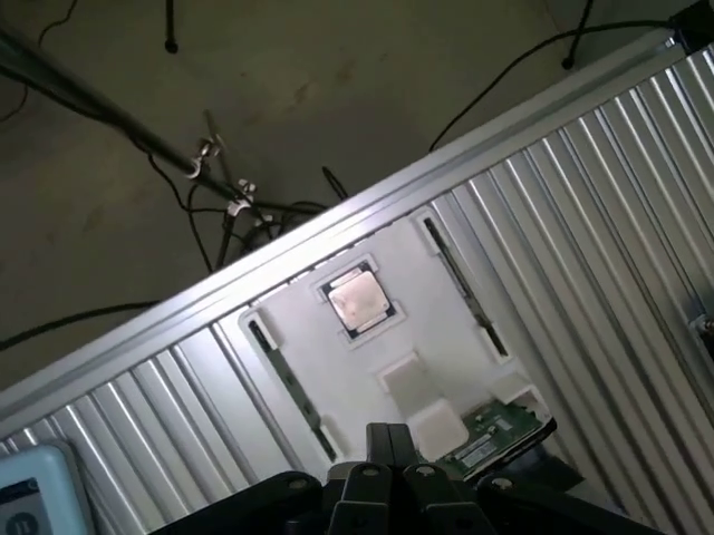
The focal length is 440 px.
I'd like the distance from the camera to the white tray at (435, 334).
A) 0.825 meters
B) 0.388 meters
B)
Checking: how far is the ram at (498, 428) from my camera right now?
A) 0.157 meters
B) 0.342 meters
B)
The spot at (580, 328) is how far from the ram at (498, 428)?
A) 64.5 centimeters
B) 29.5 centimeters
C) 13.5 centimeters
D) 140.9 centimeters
C)
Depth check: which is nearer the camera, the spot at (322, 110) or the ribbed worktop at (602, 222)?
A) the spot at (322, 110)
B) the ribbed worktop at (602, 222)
B)
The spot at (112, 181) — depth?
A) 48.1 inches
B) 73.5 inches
A)
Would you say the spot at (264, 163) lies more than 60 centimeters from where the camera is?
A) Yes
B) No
A)
